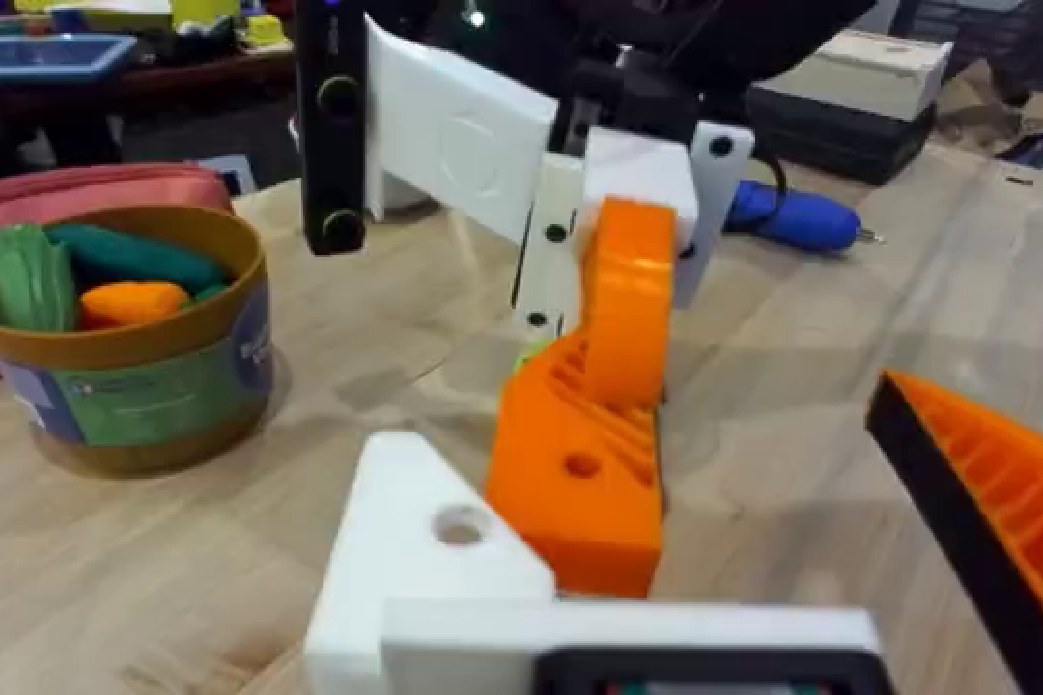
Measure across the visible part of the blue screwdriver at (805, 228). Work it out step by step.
Real size ~ 4.4 cm
Edges: (801, 247), (814, 196)
Size in the image = sqrt((814 - 801)**2 + (247 - 196)**2) = 53 px
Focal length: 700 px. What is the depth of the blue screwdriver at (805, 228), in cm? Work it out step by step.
Depth = focal length * real size / size in the image = 700 * 4.4 / 53 = 58.1 cm
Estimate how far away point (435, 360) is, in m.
0.471
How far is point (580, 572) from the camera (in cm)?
15.0
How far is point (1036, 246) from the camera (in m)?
0.656
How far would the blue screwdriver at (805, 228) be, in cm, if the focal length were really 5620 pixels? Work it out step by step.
Depth = focal length * real size / size in the image = 5620 * 4.4 / 53 = 466.6 cm
